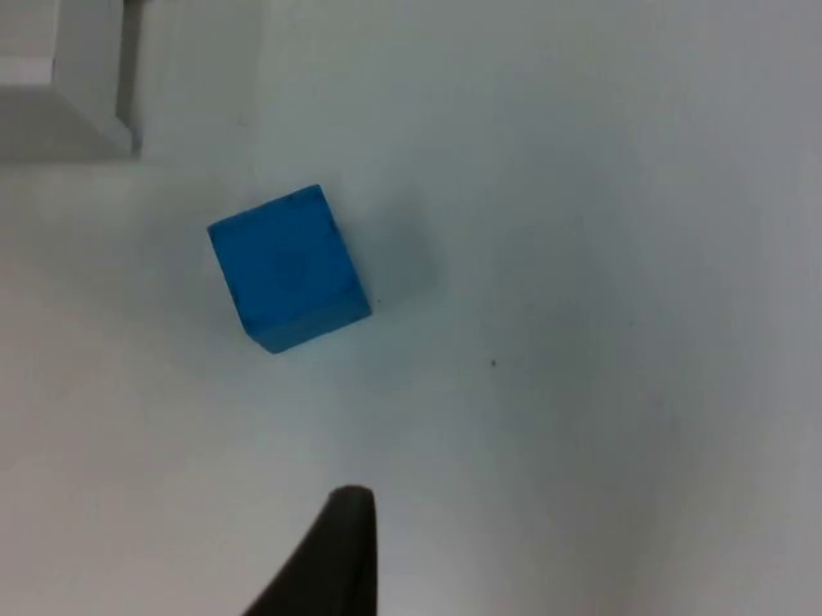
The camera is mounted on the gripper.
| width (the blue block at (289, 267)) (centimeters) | 4.9 |
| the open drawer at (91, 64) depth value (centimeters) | 34.9 |
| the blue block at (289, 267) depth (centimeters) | 31.2 |
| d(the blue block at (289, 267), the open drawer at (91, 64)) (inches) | 5.3 |
